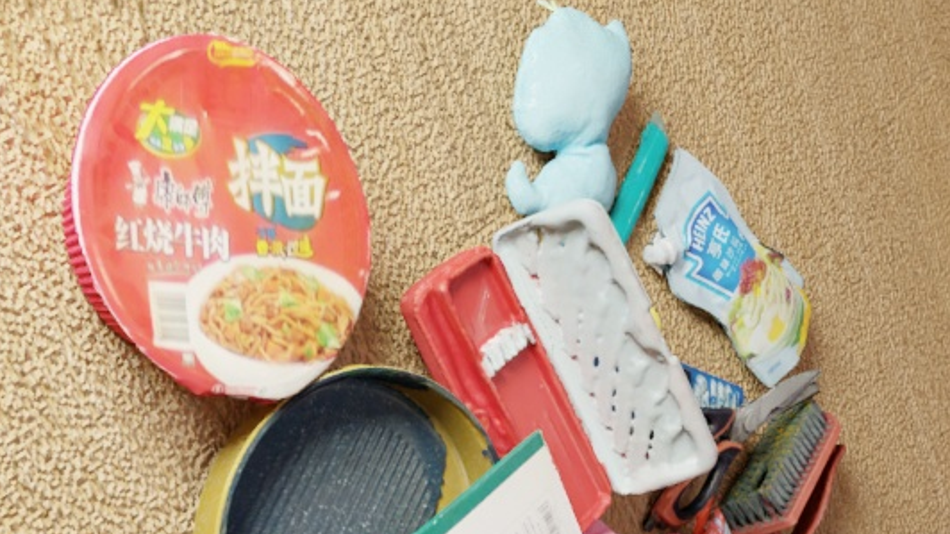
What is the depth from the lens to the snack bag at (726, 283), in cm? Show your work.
Edges: (660, 192), (800, 355)
Real size parallel to the image plane ≈ 16.8 cm
Apparent size = √((800 - 660)² + (355 - 192)²) = 215 px
Focal length ≈ 1640 px
Depth = focal length × real size / apparent size = 1640 × 16.8 / 215 = 128.1 cm
